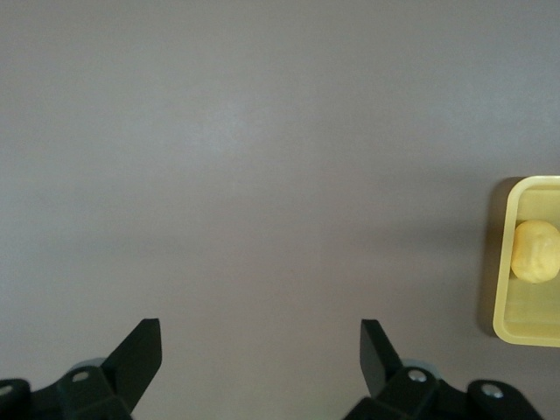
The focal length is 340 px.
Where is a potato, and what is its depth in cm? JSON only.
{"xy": [535, 251], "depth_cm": 48.4}
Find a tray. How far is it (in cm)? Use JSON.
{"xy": [525, 307], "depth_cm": 53.9}
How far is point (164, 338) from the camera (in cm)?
65.3
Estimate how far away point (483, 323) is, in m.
0.548
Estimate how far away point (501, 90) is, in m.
0.484
